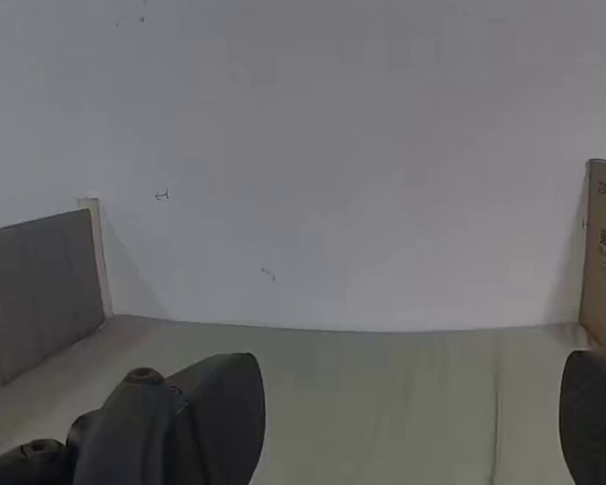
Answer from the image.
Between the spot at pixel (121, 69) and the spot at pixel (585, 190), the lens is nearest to the spot at pixel (585, 190).
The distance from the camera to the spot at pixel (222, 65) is 1121 millimetres.
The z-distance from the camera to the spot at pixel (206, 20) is 1104 millimetres.
